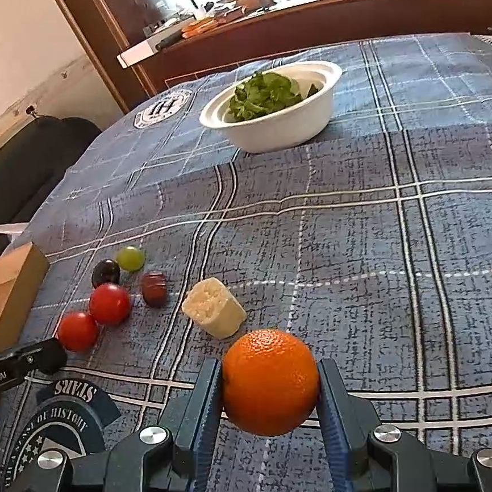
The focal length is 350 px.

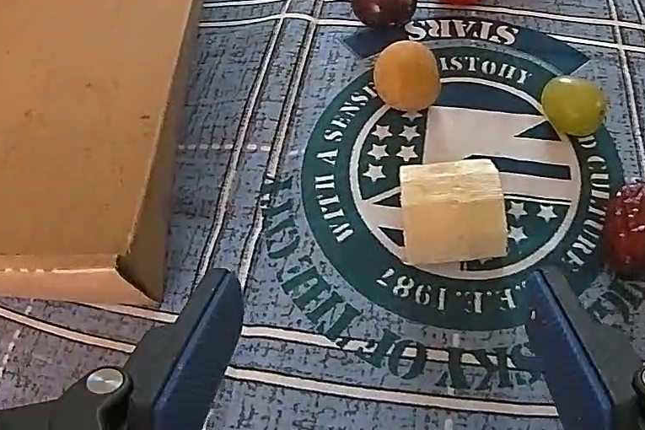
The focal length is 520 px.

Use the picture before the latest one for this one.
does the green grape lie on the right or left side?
left
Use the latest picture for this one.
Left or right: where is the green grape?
right
